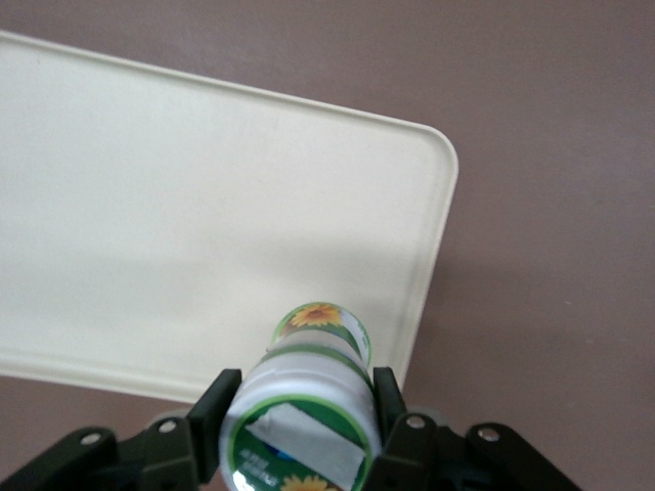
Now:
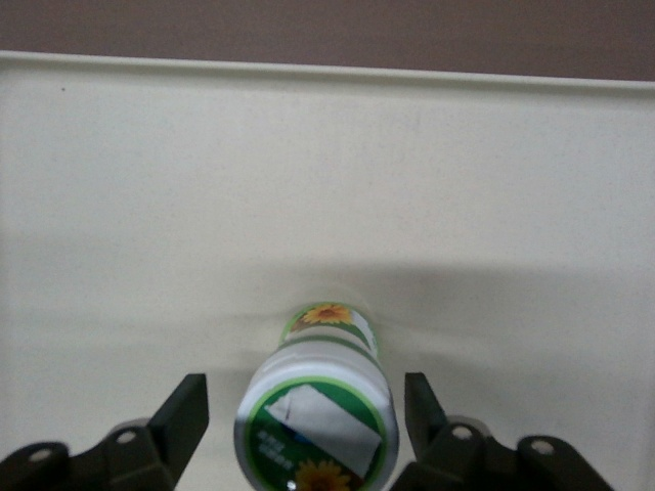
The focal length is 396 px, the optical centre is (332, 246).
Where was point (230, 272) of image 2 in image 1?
[148, 203]
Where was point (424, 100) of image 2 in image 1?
[283, 110]
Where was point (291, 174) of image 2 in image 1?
[194, 145]
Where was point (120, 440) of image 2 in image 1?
on the gripper
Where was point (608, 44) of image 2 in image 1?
[398, 94]
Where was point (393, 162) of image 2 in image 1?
[260, 146]
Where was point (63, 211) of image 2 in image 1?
[34, 147]
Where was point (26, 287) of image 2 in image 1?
[1, 196]
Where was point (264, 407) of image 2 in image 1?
moved
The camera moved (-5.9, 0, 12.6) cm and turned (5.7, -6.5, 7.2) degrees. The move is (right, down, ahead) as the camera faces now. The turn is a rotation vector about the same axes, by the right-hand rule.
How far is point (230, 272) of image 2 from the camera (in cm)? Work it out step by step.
In image 1: (148, 203)
Lens distortion: small
Corrected for the turn = (148, 203) rotated by (-5.7, 6.5, -7.2) degrees = (199, 263)
Disparity in x = 199 - 230 = -31 px
Pixels from centre = 199 - 332 = -133 px
Depth = (focal length * move right - pixels from centre * move ahead) / disparity = (396 * (-5.9) - (-133) * 12.6) / (-31) = (-2336.4 - (-1675.8)) / (-31) = -660.6 / (-31) = 21.3 cm
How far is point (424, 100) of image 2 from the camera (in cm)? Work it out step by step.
In image 1: (283, 110)
Lens distortion: small
Corrected for the turn = (283, 110) rotated by (-5.7, 6.5, -7.2) degrees = (315, 158)
Disparity in x = 315 - 424 = -109 px
Pixels from centre = 315 - 332 = -17 px
Depth = (focal length * move right - pixels from centre * move ahead) / disparity = (396 * (-5.9) - (-17) * 12.6) / (-109) = (-2336.4 - (-214.2)) / (-109) = -2122.2 / (-109) = 19.5 cm
